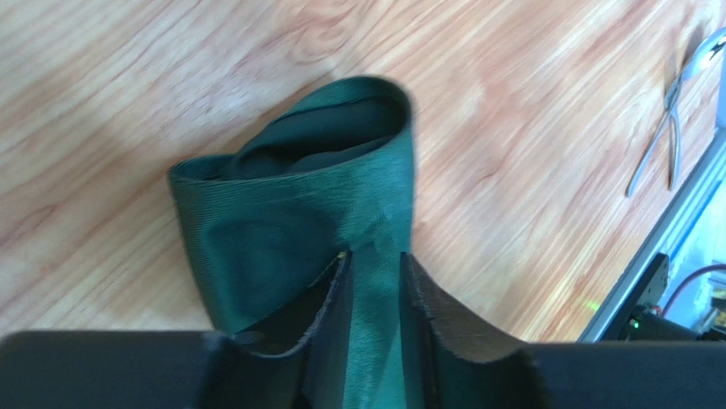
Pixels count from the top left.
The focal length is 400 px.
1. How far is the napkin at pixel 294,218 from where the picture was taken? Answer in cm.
12.2 centimeters
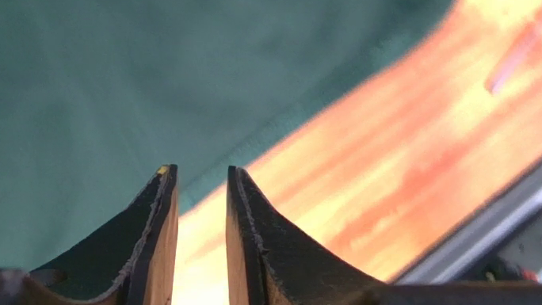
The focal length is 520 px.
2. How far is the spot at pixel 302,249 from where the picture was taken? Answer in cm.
9.0 centimeters
